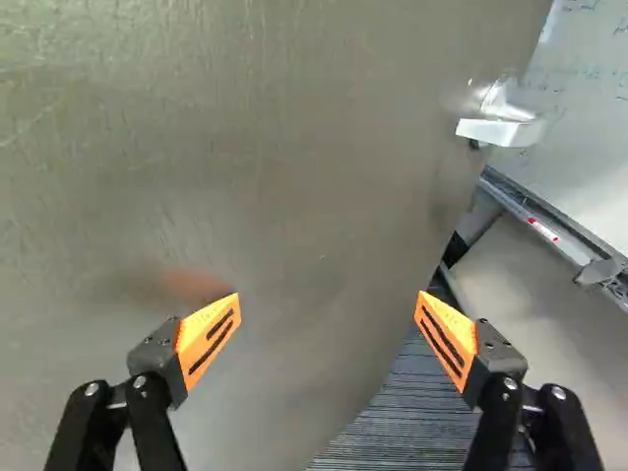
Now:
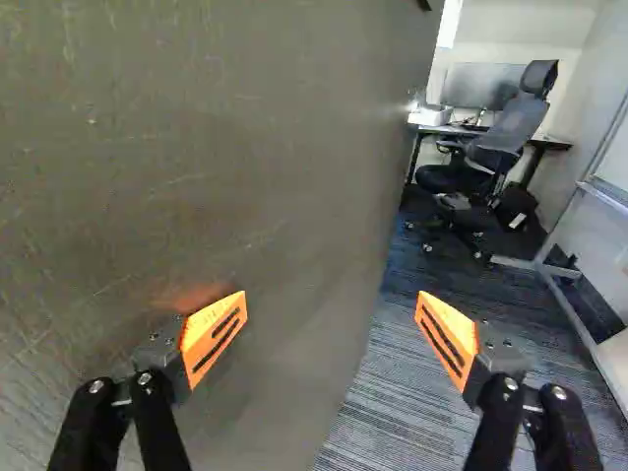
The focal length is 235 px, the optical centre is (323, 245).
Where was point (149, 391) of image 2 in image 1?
on the gripper
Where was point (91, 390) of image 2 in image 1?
on the gripper
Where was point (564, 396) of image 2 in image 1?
on the gripper
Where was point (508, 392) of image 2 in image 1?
on the gripper
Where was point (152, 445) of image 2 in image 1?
on the gripper
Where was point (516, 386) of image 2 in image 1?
on the gripper
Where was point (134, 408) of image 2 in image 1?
on the gripper
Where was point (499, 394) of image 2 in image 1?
on the gripper
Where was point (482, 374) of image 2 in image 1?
on the gripper
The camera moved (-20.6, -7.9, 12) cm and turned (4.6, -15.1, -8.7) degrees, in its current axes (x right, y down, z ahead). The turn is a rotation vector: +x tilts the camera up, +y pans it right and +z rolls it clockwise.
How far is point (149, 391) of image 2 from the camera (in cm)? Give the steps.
Same point in image 1: it moves with the camera, so can't triangulate
Depth by eye: about 10.0 cm
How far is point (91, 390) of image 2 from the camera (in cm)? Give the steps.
Same point in image 1: it moves with the camera, so can't triangulate
Depth by eye: about 10.0 cm
